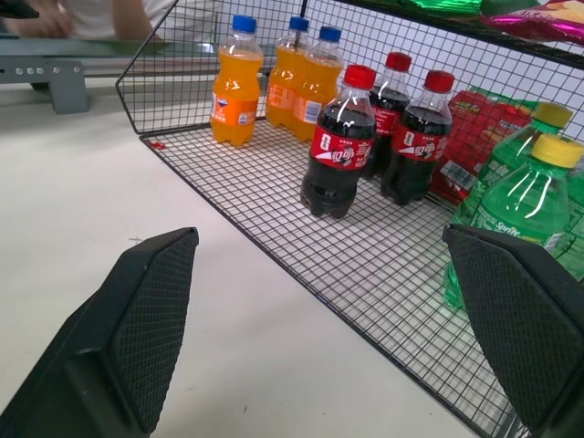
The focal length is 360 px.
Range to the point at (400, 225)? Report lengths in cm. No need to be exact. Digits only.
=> 42
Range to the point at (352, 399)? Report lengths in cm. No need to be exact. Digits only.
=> 24
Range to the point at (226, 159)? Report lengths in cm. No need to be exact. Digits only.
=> 47
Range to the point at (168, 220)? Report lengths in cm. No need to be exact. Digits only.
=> 35
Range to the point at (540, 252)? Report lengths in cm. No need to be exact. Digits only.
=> 7
